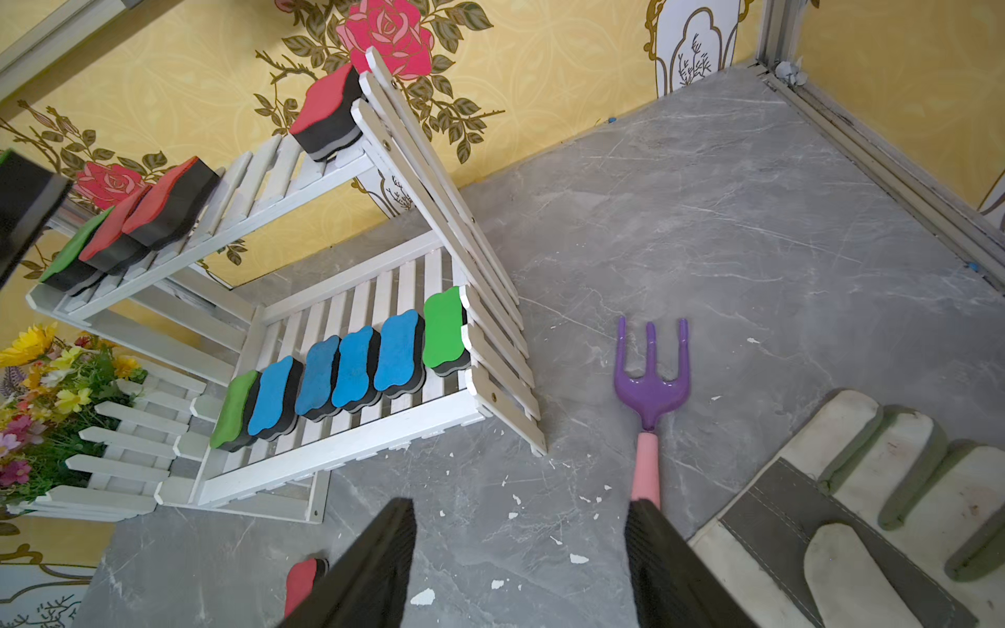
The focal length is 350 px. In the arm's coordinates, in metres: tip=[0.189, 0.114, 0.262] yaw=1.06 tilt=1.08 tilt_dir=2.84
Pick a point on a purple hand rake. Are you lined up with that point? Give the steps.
Purple hand rake: pixel (649, 374)
Spot straight below the gripper: (622, 552)
Offset right in the picture ≈ 0.050 m
Offset up in the picture ≈ 0.145 m
Picture right, in the arm's axes = (cos(yaw), sin(yaw)) = (cos(1.06), sin(1.06)) = (0.489, 0.872)
Picture up, in the arm's axes = (-sin(yaw), cos(yaw)) = (-0.872, 0.489)
Move = offset right · picture right + offset up · picture up = 0.050 · (0.489, 0.872) + 0.145 · (-0.872, 0.489) = (-0.102, 0.115) m
New position = tip + move = (0.189, 0.114) + (-0.102, 0.115) = (0.087, 0.229) m
Distance to move = √((-0.102)² + 0.115²) = 0.154 m
Lined up (within 0.02 m)? 0.154 ≥ 0.02, so no
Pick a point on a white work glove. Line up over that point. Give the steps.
White work glove: pixel (848, 516)
Spot straight below the gripper: (622, 552)
Offset right in the picture ≈ 0.165 m
Offset up in the picture ≈ 0.021 m
Picture right, in the arm's axes = (cos(yaw), sin(yaw)) = (cos(1.06), sin(1.06)) = (0.489, 0.872)
Picture up, in the arm's axes = (-sin(yaw), cos(yaw)) = (-0.872, 0.489)
Move = offset right · picture right + offset up · picture up = 0.165 · (0.489, 0.872) + 0.021 · (-0.872, 0.489) = (0.062, 0.154) m
New position = tip + move = (0.189, 0.114) + (0.062, 0.154) = (0.251, 0.268) m
Distance to move = √(0.062² + 0.154²) = 0.166 m
Lined up already (within 0.02 m)? 0.166 ≥ 0.02, so no
